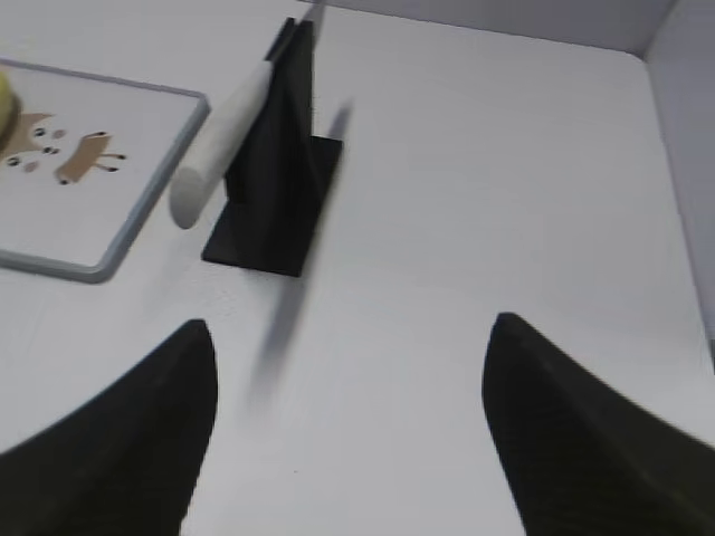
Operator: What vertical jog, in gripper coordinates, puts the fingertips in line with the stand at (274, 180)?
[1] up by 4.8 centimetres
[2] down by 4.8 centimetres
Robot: 2
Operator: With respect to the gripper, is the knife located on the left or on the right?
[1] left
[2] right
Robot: 1
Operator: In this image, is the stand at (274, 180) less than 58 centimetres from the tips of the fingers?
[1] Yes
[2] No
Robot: 1
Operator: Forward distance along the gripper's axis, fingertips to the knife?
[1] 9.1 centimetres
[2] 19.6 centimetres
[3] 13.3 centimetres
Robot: 2
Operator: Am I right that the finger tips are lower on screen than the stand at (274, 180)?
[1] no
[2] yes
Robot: 2
